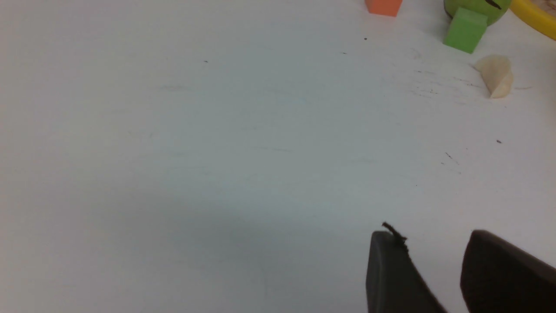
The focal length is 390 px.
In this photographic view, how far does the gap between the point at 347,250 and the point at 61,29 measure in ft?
1.043

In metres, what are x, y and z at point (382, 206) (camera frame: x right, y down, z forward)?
(0.072, 0.031, 0.273)

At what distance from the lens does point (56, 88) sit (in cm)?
30.0

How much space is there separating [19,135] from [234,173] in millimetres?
143

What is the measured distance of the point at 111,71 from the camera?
1.068 ft

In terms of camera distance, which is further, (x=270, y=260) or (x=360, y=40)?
(x=360, y=40)

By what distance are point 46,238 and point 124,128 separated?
96 millimetres

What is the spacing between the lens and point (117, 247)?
0.217 meters

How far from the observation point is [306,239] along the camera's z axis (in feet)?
0.796

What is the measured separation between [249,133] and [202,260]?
115 millimetres

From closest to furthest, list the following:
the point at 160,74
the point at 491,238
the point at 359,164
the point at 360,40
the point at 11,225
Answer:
the point at 491,238 → the point at 11,225 → the point at 359,164 → the point at 160,74 → the point at 360,40

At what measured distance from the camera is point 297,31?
1.421ft

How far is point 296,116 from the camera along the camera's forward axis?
0.327 meters

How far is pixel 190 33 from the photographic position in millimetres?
391

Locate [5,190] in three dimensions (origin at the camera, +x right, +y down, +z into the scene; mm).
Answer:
(-160, 17, 230)

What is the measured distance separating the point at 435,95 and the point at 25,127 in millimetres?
352

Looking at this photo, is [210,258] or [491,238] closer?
[491,238]

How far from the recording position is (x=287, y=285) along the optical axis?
21.9cm

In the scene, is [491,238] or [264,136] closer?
[491,238]

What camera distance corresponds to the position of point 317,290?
0.220 metres

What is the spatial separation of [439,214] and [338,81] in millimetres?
162

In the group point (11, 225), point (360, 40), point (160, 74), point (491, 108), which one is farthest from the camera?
point (360, 40)

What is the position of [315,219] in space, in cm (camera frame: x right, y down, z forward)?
(2.3, 3.8, 25.5)
